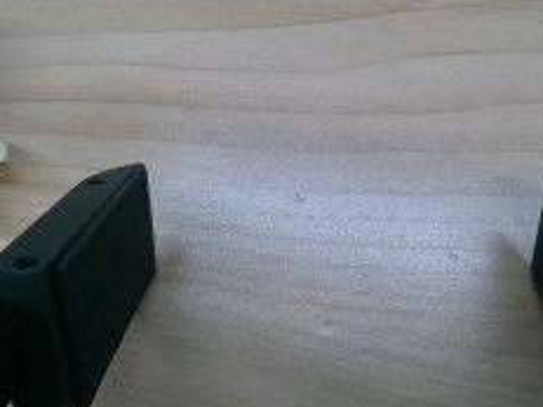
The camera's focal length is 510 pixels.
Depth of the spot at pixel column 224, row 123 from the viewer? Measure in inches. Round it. 5 in
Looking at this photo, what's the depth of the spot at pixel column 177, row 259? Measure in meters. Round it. 0.10 m
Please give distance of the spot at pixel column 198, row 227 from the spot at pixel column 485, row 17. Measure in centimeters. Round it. 9 cm
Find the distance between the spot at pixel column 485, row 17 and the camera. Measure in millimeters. 125 mm
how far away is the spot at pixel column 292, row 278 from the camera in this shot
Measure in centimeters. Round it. 10 cm
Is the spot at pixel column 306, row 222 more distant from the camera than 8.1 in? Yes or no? No
